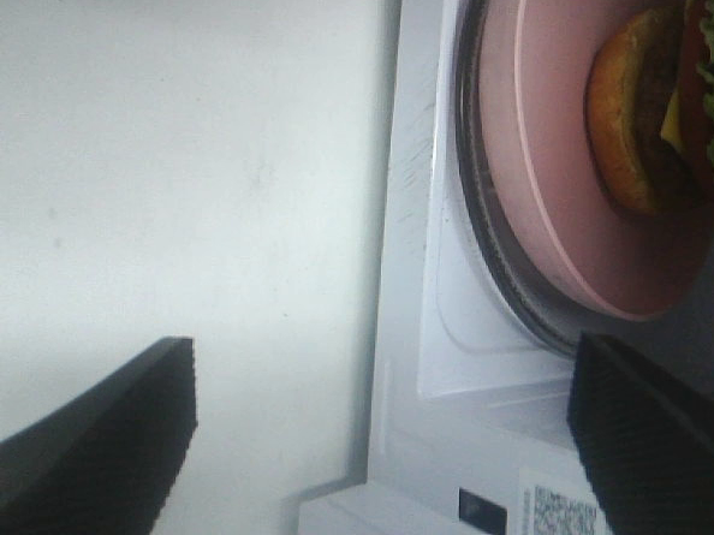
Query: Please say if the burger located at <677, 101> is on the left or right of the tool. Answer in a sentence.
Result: To center on the burger located at <677, 101>, the arm must translate right.
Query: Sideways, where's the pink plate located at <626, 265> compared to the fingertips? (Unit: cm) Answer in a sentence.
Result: The side offset from the fingertips to the pink plate located at <626, 265> works out to 12.6 cm to the right.
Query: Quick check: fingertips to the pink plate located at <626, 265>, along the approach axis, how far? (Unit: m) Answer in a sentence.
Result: Ignoring sideways offset, the pink plate located at <626, 265> is ahead of the fingertips along the gripper's axis by 0.173 m.
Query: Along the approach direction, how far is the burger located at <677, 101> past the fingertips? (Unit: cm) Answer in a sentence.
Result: In the pointing direction, the distance still to close between the jaws and the burger located at <677, 101> is 17.1 cm.
